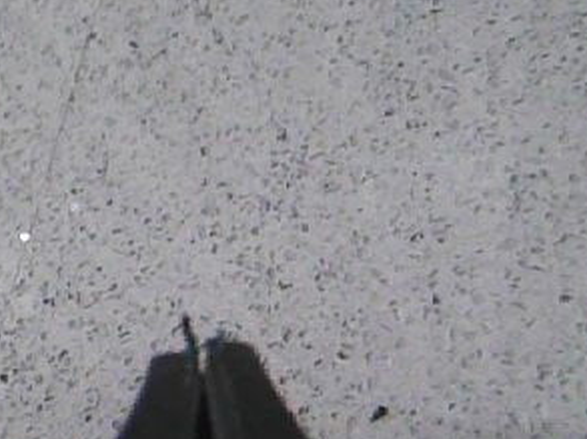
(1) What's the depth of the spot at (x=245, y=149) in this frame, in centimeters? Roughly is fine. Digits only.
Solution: 29
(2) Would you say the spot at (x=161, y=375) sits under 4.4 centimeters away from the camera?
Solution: no
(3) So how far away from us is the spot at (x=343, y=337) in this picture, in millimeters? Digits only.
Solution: 258
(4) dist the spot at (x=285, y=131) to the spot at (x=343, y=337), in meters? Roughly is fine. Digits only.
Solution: 0.07
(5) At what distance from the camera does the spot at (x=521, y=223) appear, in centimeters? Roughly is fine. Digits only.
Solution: 26
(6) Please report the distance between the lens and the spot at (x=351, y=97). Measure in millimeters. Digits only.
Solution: 294
